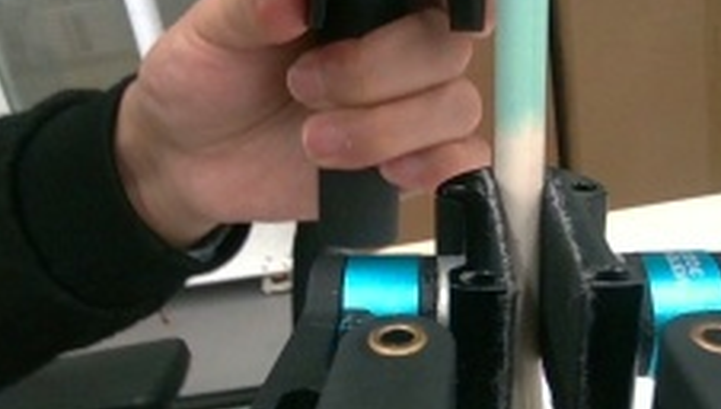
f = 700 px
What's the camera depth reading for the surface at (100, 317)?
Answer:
about 0.9 ft
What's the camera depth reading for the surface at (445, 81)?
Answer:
about 0.6 ft
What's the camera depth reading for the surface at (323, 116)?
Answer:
about 0.6 ft
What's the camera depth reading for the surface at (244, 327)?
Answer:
about 5.9 ft
